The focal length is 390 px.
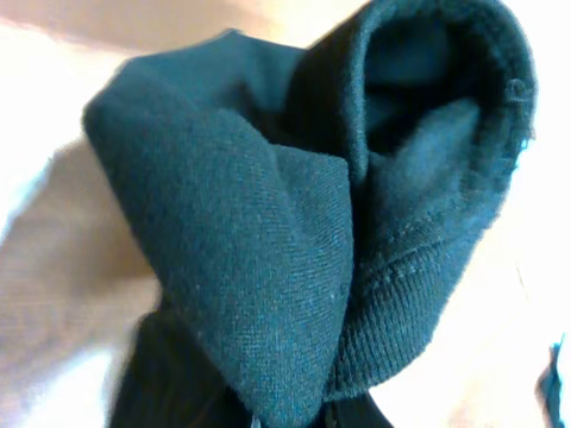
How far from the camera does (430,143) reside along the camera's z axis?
0.09 m

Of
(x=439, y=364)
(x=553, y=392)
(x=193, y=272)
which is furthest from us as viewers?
(x=553, y=392)

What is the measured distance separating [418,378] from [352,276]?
1.486 feet

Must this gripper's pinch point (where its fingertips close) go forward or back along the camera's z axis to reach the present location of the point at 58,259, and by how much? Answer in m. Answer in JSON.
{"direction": "forward", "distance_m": 0.215}

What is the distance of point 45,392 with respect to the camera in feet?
0.96

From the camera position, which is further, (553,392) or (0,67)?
(553,392)

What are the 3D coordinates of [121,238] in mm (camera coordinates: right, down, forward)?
(-140, 21, 334)

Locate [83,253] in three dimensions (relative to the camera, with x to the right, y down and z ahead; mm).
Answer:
(-165, 33, 319)

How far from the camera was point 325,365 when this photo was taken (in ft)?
0.23

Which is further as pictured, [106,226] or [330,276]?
[106,226]

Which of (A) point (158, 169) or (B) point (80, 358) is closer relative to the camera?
(A) point (158, 169)

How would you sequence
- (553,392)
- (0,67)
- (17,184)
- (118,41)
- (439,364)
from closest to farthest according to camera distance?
(17,184) → (0,67) → (118,41) → (439,364) → (553,392)

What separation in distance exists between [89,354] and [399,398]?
13.14 inches

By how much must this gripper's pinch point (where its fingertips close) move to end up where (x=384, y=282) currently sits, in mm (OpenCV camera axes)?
(18, -21, -21)

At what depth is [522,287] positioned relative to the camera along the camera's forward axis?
0.58 m

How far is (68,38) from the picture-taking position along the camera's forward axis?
1.106ft

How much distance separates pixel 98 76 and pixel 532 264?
2.111ft

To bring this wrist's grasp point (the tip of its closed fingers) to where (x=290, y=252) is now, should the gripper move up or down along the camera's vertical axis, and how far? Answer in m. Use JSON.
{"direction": "up", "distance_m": 0.027}

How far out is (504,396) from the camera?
0.53 meters

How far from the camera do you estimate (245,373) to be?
68mm

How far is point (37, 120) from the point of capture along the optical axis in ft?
1.04

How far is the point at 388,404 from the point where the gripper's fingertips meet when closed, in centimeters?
40.3

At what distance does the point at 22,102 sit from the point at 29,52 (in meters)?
0.05

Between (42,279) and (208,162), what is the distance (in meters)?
0.30

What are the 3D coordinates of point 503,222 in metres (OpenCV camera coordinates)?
(0.338, 0.014, 0.585)

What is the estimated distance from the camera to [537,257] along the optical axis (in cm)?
60.4

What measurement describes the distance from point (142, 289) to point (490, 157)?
31.0 cm
